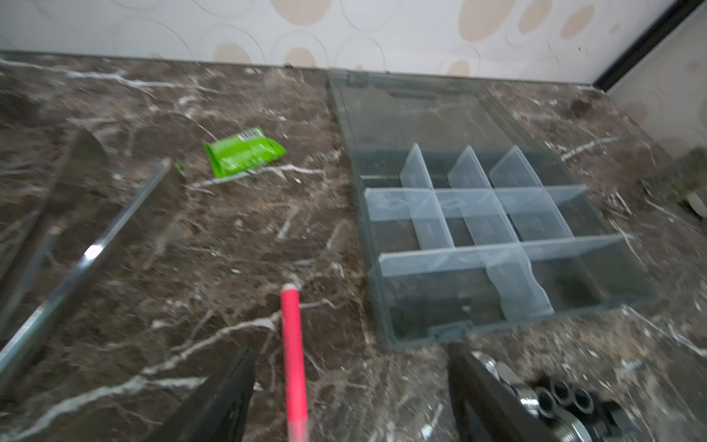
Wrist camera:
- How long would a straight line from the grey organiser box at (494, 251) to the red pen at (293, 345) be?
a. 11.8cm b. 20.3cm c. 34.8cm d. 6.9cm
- b
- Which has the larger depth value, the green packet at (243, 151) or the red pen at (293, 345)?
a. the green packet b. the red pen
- a
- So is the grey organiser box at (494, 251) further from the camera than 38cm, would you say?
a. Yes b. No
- b
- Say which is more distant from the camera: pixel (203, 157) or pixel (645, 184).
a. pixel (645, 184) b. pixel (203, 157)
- a
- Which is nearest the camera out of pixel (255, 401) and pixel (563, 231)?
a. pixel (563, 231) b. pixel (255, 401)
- b
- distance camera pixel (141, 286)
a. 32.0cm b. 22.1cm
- b
